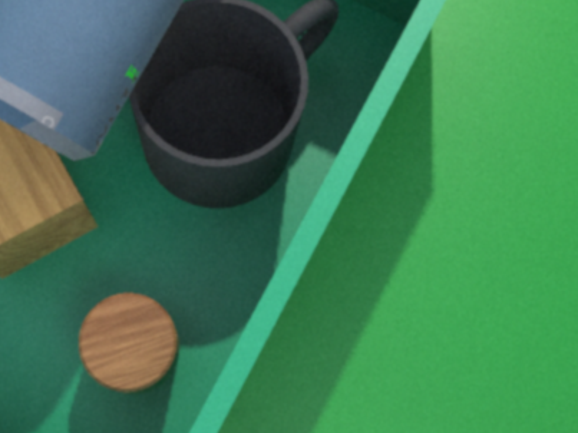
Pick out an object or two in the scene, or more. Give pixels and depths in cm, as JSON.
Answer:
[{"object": "cylinder", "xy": [129, 344], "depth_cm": 42.0}]

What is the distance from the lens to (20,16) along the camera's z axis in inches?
13.51

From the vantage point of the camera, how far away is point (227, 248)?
473 mm

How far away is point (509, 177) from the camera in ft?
1.63

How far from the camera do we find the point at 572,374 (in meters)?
0.48

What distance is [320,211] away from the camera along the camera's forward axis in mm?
360

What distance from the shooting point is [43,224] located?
41.5 cm

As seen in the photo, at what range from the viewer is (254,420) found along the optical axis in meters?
0.46
